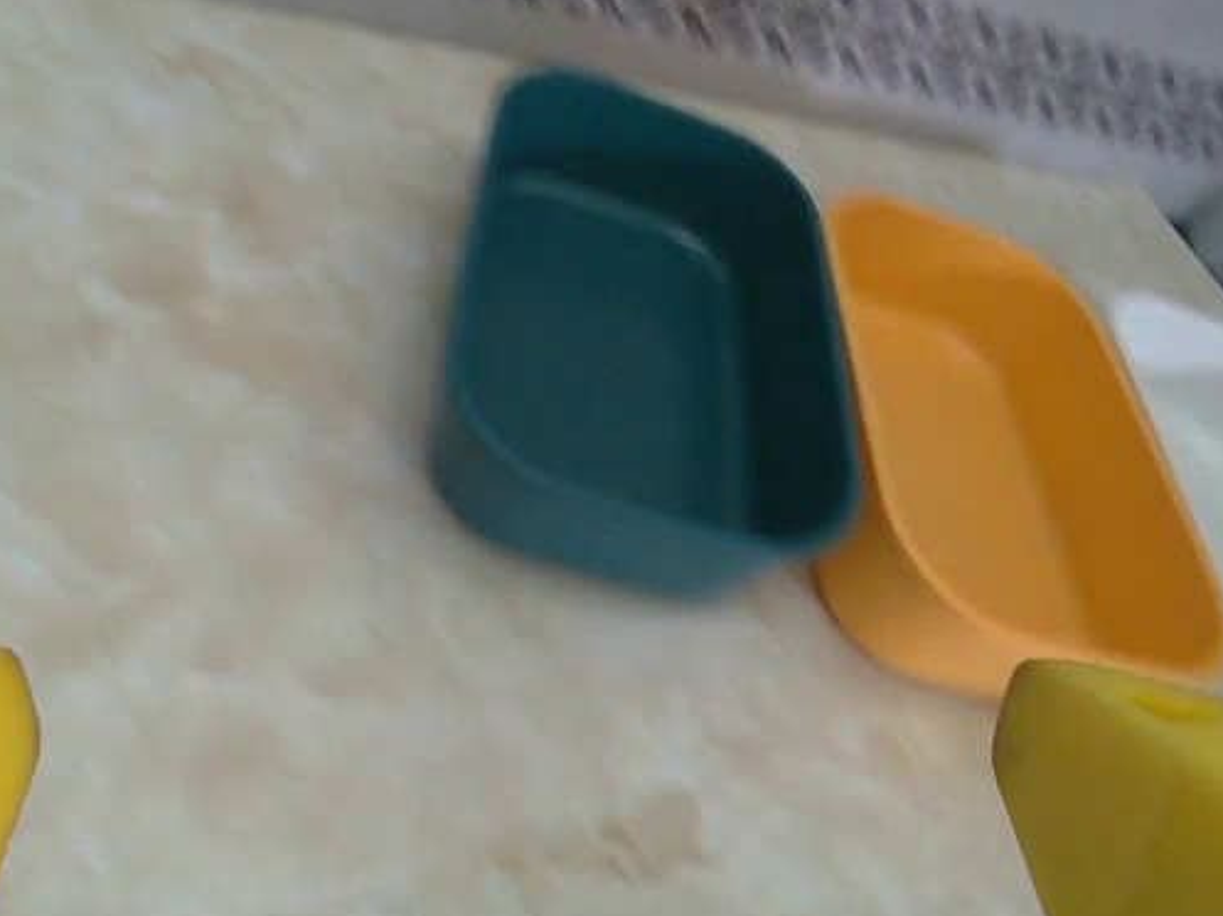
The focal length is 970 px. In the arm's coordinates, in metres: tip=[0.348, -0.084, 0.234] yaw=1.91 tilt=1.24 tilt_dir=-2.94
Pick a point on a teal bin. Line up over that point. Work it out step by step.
Teal bin: at (648, 427)
Where the gripper would land: below the image
Error right in the image ~ 0.141 m
Error up in the image ~ 0.228 m
Image right, in the arm's axes = (cos(yaw), sin(yaw)) = (cos(1.91), sin(1.91)) = (-0.333, 0.943)
Image up, in the arm's axes = (-sin(yaw), cos(yaw)) = (-0.943, -0.333)
Move = error right * image right + error up * image up = 0.141 * (-0.333, 0.943) + 0.228 * (-0.943, -0.333) = (-0.262, 0.057) m
New position = tip + move = (0.348, -0.084) + (-0.262, 0.057) = (0.086, -0.027) m
Length of the move = sqrt((-0.262)**2 + 0.057**2) = 0.268 m
Lined up already (within 0.02 m)? 0.268 >= 0.02, so no
